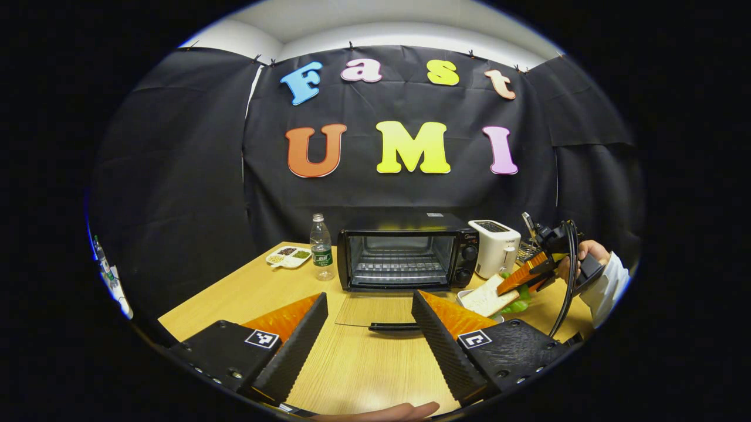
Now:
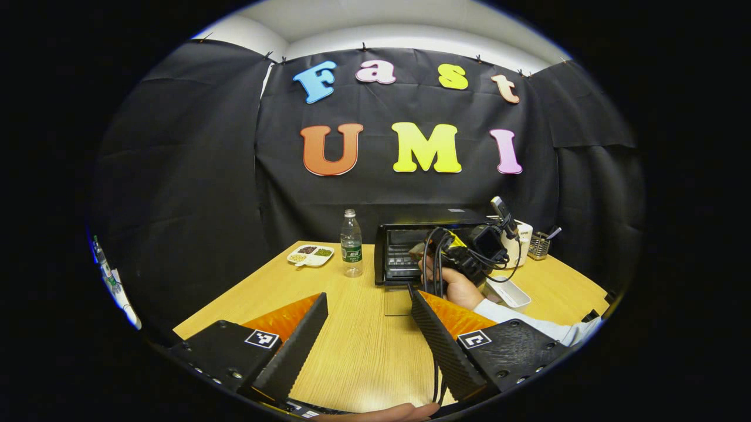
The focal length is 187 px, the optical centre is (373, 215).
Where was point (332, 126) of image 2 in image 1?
[316, 127]
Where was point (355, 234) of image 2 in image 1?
[325, 238]
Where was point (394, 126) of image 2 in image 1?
[379, 126]
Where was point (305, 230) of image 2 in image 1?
[291, 231]
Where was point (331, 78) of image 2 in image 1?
[316, 79]
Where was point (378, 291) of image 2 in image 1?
[345, 296]
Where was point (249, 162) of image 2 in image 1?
[236, 165]
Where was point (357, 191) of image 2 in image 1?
[341, 193]
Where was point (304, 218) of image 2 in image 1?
[290, 220]
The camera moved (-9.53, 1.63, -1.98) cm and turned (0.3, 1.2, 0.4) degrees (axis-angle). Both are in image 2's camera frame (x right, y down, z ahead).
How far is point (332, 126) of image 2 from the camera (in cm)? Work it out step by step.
Match in image 1: (316, 127)
Lens distortion: too large to triangulate
Estimated depth ≈ 81.5 cm
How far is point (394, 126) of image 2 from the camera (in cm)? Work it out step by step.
Match in image 1: (379, 126)
Lens distortion: too large to triangulate
Estimated depth ≈ 83.0 cm
